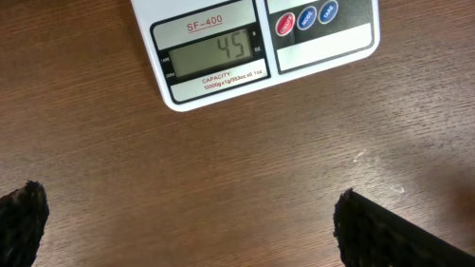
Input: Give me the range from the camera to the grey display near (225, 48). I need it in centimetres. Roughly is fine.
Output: Estimated at 20 centimetres.
